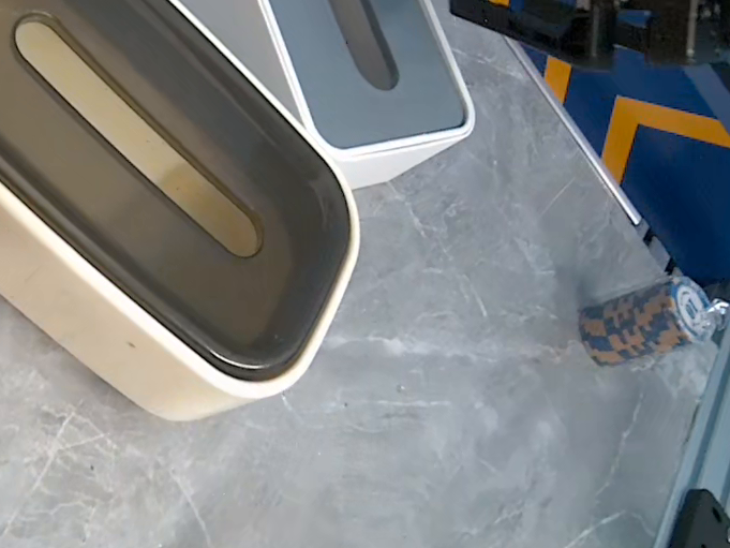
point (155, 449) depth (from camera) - 300 millimetres
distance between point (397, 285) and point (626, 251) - 242 millimetres
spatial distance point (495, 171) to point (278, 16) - 226 millimetres
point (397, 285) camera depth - 430 millimetres
